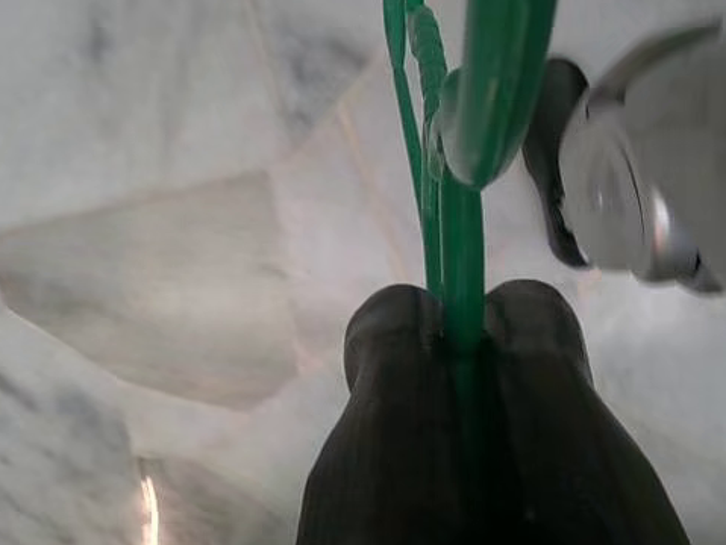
**Question:** From this vantage point, how far off is the spot at pixel 629,457 in centimetres? Leave out the unit.
**Answer:** 6.4

**Question:** Which is closest to the camera between the spot at pixel 288,282 and the spot at pixel 50,367?
**Answer:** spot at pixel 288,282

**Question:** When you look at this photo, can you tell me which of the two, the spot at pixel 607,309 or the spot at pixel 496,103, is positioned farther away from the camera that took it?
**Answer:** spot at pixel 607,309

